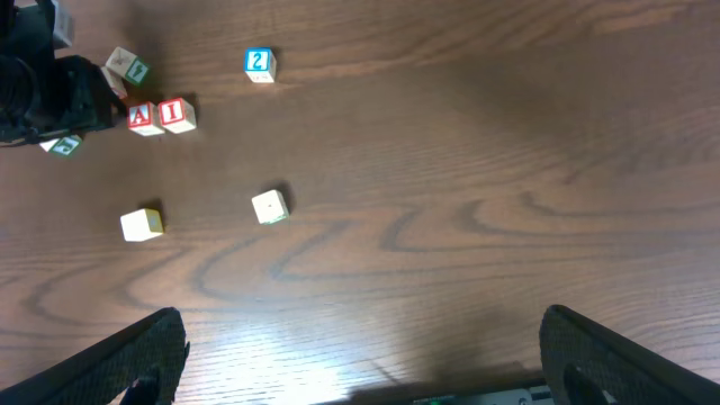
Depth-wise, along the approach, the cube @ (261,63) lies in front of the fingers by 0.39 meters.
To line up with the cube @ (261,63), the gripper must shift left.
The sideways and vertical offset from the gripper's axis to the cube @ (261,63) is 0.12 meters to the left and 0.04 meters up.
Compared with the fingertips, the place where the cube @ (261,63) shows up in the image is higher.
